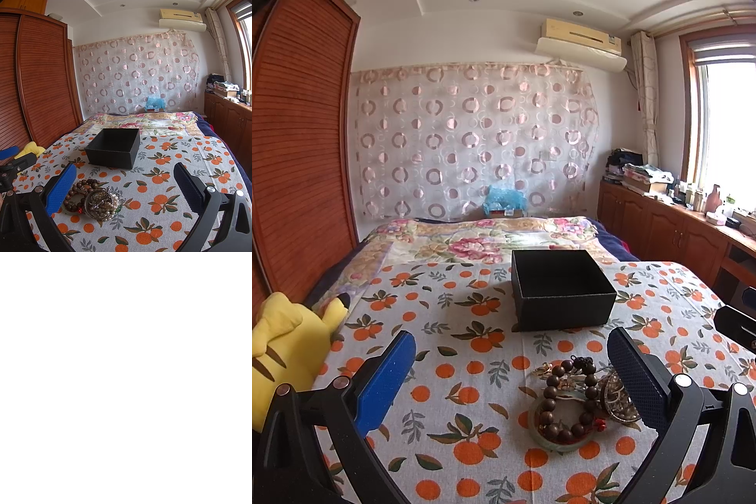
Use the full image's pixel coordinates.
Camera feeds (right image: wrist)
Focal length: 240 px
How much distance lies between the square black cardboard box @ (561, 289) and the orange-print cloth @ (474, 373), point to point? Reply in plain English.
Straight line: 20.5 cm.
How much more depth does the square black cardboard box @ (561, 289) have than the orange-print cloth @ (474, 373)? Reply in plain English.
Approximately 14.1 cm.
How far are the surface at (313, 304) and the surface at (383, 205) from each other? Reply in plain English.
My estimate is 158.5 cm.
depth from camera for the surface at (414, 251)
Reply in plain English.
Somewhere near 119.1 cm.
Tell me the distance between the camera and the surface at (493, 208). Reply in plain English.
Looks like 207.8 cm.
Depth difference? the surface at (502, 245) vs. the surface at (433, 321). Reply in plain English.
95.6 cm more distance.
